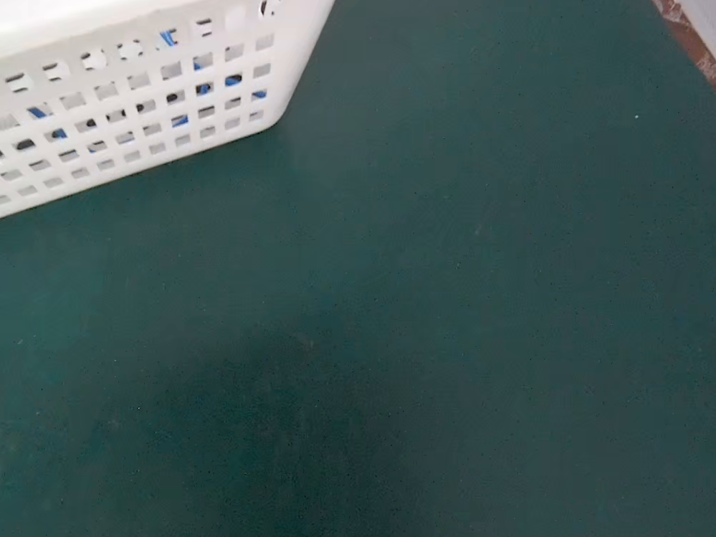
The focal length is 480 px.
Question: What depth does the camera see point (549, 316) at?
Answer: 20.3cm

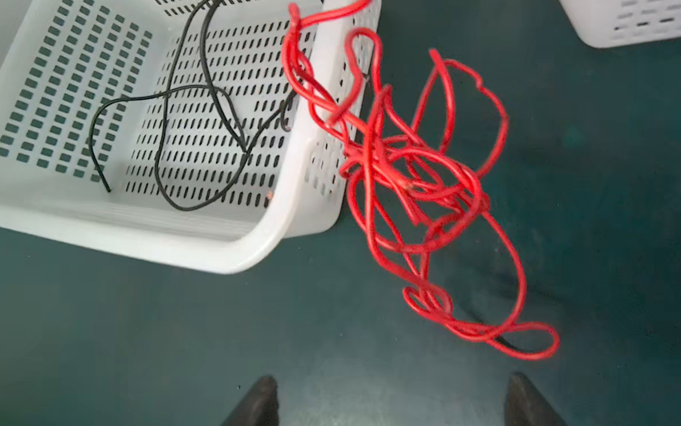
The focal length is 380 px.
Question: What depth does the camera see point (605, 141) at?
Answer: 20.8cm

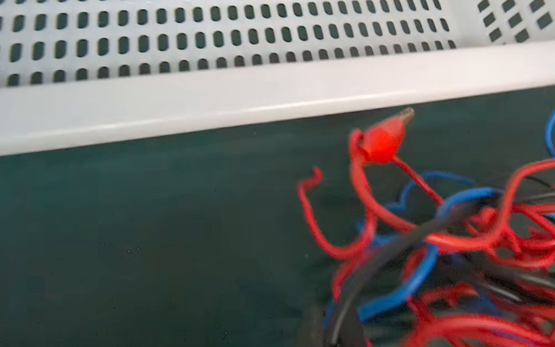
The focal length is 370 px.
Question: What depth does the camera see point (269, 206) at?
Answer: 18.7cm

